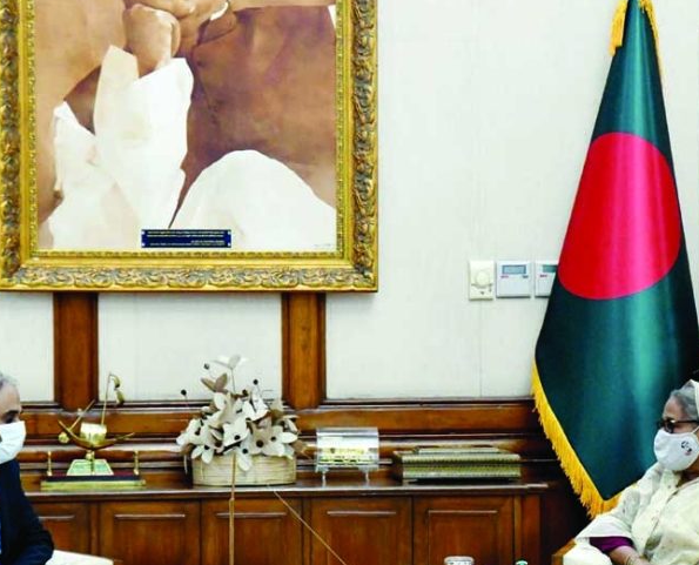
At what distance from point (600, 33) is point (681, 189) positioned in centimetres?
62

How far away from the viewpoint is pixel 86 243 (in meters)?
5.72

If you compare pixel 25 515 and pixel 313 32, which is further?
pixel 313 32

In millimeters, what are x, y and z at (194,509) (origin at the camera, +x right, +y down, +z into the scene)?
(-495, 724, 5350)

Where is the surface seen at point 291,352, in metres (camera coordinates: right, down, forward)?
(-0.20, 0.24, 5.81)

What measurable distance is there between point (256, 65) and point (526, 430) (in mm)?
1573

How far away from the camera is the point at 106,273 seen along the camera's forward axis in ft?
18.7

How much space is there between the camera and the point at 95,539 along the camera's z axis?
532cm

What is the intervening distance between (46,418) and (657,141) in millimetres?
2277

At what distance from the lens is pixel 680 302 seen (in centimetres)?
563

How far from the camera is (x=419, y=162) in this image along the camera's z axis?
5.87 metres

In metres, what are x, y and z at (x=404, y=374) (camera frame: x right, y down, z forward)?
(0.19, 0.32, 5.86)

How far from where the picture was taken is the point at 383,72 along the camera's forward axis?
5.84 m

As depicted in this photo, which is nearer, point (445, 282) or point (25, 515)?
point (25, 515)

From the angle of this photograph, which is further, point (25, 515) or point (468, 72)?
point (468, 72)

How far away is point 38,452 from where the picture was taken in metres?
5.64

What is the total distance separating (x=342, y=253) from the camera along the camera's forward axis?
5803 mm

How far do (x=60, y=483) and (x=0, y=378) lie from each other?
3.05 ft

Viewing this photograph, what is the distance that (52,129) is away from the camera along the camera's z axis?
5712 mm

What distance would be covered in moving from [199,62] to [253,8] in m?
0.26

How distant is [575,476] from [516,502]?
25 centimetres
